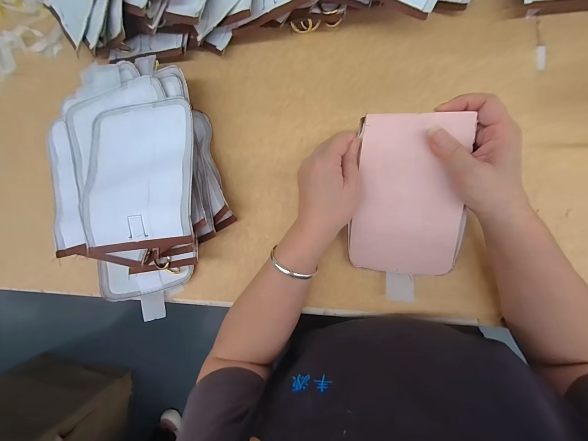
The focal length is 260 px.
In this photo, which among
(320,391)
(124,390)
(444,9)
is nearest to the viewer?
(320,391)

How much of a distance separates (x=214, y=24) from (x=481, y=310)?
48.3cm

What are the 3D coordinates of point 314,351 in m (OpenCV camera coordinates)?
(0.022, 0.141, 0.276)

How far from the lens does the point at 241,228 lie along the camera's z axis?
0.355 m

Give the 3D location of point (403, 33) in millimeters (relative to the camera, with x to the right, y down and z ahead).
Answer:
(143, -244, 335)

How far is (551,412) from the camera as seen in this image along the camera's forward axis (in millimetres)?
184

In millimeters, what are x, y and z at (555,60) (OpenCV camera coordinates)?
(319, -195, 312)

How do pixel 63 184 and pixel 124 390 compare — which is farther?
pixel 124 390

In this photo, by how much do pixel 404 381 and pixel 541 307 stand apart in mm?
155

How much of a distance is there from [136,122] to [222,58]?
5.99 inches

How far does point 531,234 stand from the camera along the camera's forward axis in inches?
9.42

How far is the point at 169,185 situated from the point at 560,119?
47.4 centimetres

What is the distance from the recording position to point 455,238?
0.925 ft

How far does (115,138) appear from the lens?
1.036 ft

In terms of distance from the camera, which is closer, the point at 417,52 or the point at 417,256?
the point at 417,256

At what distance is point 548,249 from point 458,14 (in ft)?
0.994

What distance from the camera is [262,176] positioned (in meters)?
0.354

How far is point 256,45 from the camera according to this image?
362 millimetres

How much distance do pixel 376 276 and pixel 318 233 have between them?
0.120 meters

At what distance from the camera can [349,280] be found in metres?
0.334

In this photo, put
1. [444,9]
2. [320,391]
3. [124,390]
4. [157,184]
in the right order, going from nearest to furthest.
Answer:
[320,391] < [157,184] < [444,9] < [124,390]

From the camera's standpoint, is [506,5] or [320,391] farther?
[506,5]

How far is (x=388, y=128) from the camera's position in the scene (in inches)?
10.25
